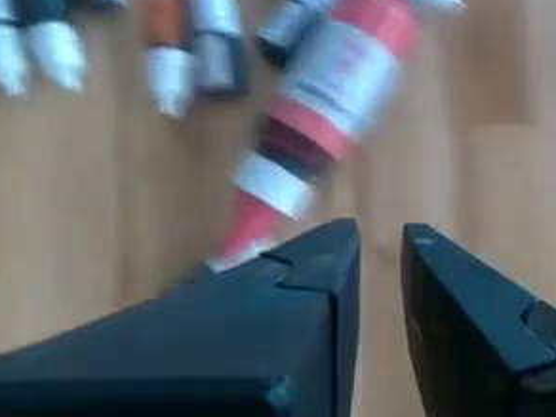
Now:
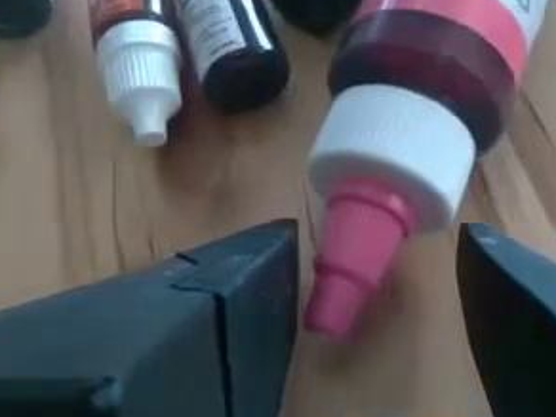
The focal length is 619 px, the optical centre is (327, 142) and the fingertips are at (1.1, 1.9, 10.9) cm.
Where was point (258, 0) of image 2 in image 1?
[236, 47]
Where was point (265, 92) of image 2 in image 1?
[233, 96]
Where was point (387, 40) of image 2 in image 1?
[273, 138]
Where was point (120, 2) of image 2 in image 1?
[162, 36]
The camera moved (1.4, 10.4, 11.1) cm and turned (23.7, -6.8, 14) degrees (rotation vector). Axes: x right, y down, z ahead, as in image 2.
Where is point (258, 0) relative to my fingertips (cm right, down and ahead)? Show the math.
In image 1: (236, 47)
Lens distortion: small
Corrected for the turn = (236, 47) rotated by (-23.7, 6.8, -14) degrees = (320, 321)
Disparity in y = 321 - 0 = 321 px
Pixels from centre = 321 - 142 = 179 px
Depth = (focal length × move down - pixels from centre × move ahead) / disparity = (619 × 10.4 - 179 × 11.1) / 321 = (6437.6 - 1986.9) / 321 = 4450.7 / 321 = 13.9 cm
Right of the camera = (x - centre x) × depth / focal length = (258 - 327) × 13.9 / 619 = -1.5 cm
Down from the camera = (y - centre y) × depth / focal length = (0 - 142) × 13.9 / 619 = -3.2 cm
From the fingertips = (right, down, depth) - fingertips = (-1.5, -3.2, 13.9) - (1.1, 1.9, 10.9) = (-2.6, -5.1, 3.0) cm
Between the fingers? no
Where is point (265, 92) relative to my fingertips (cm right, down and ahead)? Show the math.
In image 1: (233, 96)
Lens distortion: small
Corrected for the turn = (233, 96) rotated by (-23.7, 6.8, -14) degrees = (328, 374)
Disparity in y = 374 - 92 = 282 px
Pixels from centre = 374 - 142 = 232 px
Depth = (focal length × move down - pixels from centre × move ahead) / disparity = (619 × 10.4 - 232 × 11.1) / 282 = (6437.6 - 2575.2) / 282 = 3862.4 / 282 = 13.7 cm
Right of the camera = (x - centre x) × depth / focal length = (265 - 327) × 13.7 / 619 = -1.4 cm
Down from the camera = (y - centre y) × depth / focal length = (92 - 142) × 13.7 / 619 = -1.1 cm
From the fingertips = (right, down, depth) - fingertips = (-1.4, -1.1, 13.7) - (1.1, 1.9, 10.9) = (-2.5, -3.0, 2.8) cm
Between the fingers? no
